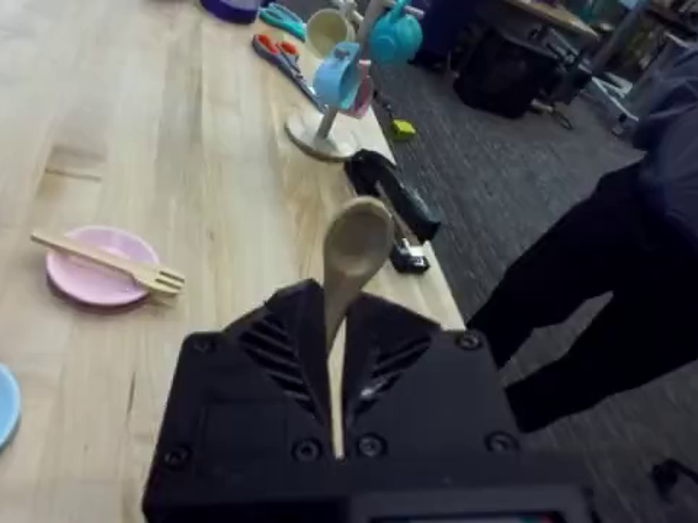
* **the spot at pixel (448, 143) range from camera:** 312 centimetres
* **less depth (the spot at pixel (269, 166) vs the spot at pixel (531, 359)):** the spot at pixel (269, 166)
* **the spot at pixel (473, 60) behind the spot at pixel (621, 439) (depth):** 167 centimetres
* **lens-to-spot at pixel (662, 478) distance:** 186 centimetres
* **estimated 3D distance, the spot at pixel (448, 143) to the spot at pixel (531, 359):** 155 centimetres
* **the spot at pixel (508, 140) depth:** 359 centimetres
